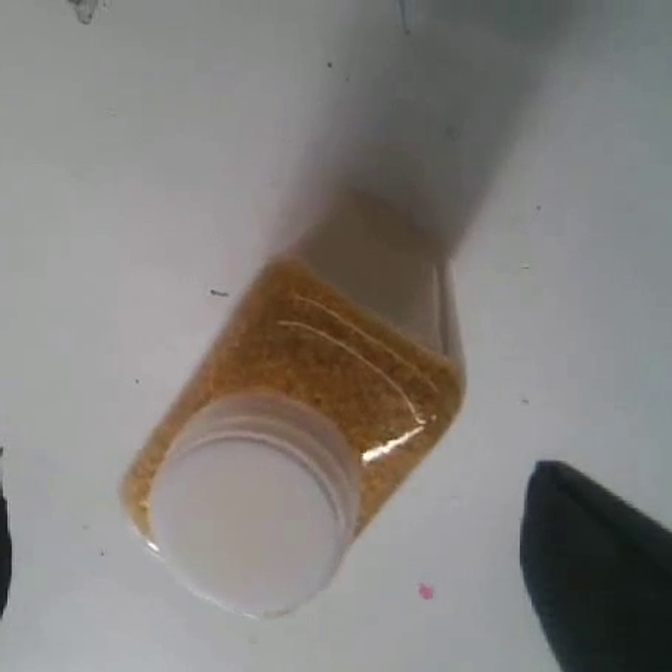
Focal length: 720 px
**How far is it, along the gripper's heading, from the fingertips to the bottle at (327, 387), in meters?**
0.038 meters

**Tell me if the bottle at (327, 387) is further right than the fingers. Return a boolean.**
true

